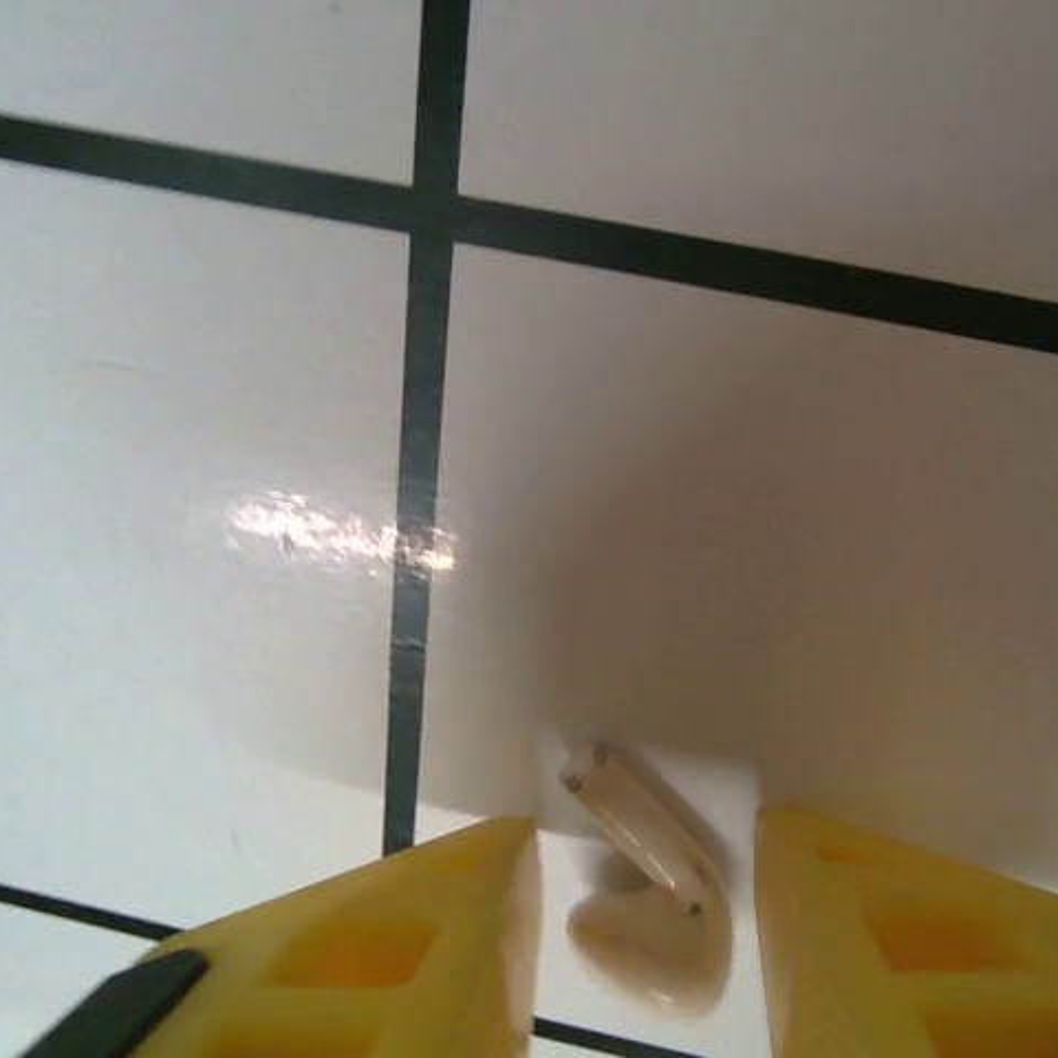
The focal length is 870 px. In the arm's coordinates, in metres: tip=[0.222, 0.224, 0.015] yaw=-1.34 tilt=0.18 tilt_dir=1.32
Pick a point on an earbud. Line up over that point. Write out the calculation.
Earbud: pixel (657, 942)
Where the gripper would land: (647, 845)
Gap right in the picture ≈ 0.002 m
Gap up in the picture ≈ -0.010 m
Picture right, in the arm's axes = (cos(yaw), sin(yaw)) = (cos(-1.34), sin(-1.34)) = (0.229, -0.973)
Picture up, in the arm's axes = (-sin(yaw), cos(yaw)) = (0.973, 0.229)
Move = gap right * picture right + gap up * picture up = 0.002 * (0.229, -0.973) + (-0.010) * (0.973, 0.229) = (-0.009, -0.004) m
Goal = tip + move = (0.222, 0.224) + (-0.009, -0.004) = (0.213, 0.220) m
Distance to move = sqrt((-0.009)^2 + (-0.004)^2) = 0.010 m
Lined up to begin with (within 0.02 m)? 0.010 < 0.02, so yes
